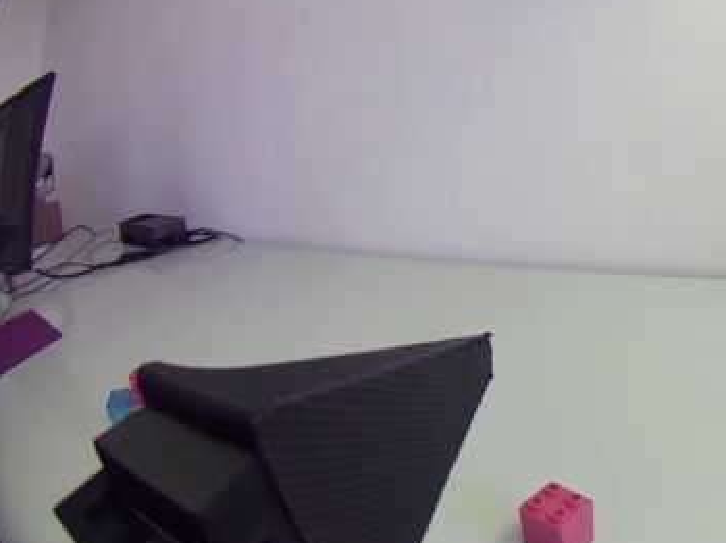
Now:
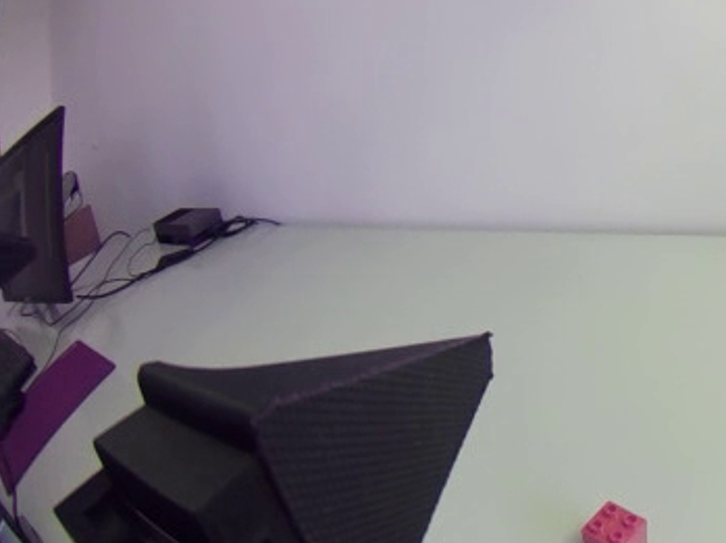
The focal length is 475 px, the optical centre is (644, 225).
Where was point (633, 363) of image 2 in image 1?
[585, 373]
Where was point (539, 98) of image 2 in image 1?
[506, 131]
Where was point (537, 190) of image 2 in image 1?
[498, 223]
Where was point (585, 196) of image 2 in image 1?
[545, 231]
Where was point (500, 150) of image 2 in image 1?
[464, 181]
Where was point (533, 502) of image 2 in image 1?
[472, 492]
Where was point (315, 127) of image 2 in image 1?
[287, 145]
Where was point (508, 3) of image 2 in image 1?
[485, 37]
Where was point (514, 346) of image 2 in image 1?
hidden
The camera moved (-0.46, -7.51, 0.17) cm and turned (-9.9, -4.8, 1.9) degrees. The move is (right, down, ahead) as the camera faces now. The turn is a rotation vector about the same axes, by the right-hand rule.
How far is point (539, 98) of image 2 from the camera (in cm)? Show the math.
Match in image 1: (506, 131)
Lens distortion: small
Corrected for the turn = (506, 131) rotated by (9.9, 4.8, -1.9) degrees = (538, 49)
Parallax in y = 49 - 98 = -49 px
Pixels from centre = 49 - 225 = -176 px
Depth = (focal length * move down - pixels from centre * move ahead) / parallax = (475 * (-7.51) - (-176) * 0.17) / (-49) = (-3567.25 - (-29.92)) / (-49) = -3537.33 / (-49) = 72.2 cm
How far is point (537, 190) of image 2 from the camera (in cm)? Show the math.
Match in image 1: (498, 223)
Lens distortion: small
Corrected for the turn = (498, 223) rotated by (9.9, 4.8, -1.9) degrees = (537, 145)
Parallax in y = 145 - 190 = -45 px
Pixels from centre = 145 - 225 = -80 px
Depth = (focal length * move down - pixels from centre * move ahead) / parallax = (475 * (-7.51) - (-80) * 0.17) / (-45) = (-3567.25 - (-13.6)) / (-45) = -3553.65 / (-45) = 79.0 cm
